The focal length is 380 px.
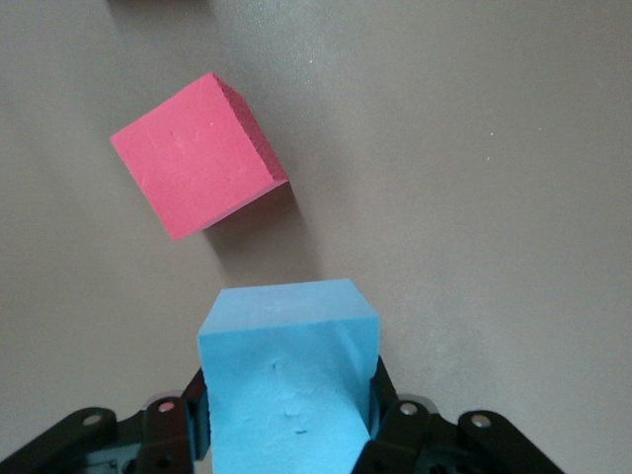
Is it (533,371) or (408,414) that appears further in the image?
(533,371)

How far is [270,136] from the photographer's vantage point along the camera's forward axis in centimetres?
24.2

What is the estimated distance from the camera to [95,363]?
0.275 m

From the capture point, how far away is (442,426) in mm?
113

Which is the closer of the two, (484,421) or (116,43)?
(484,421)

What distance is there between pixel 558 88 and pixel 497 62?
0.132 ft

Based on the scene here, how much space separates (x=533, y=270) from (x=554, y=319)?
0.038 m

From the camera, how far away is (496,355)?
0.261 m

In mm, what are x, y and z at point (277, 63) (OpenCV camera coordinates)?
(-25, -109, 234)

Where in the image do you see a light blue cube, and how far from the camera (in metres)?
(289,380), 0.130 metres

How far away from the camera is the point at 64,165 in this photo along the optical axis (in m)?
0.251

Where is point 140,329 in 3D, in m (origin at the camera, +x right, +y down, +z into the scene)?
(-0.126, 0.062, 0.269)

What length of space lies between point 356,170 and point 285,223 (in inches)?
2.25

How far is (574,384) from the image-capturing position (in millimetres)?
262

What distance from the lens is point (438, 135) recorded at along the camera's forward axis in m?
0.237

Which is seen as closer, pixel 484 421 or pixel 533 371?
pixel 484 421

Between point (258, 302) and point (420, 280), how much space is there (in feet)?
0.439

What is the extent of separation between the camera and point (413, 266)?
0.252 meters
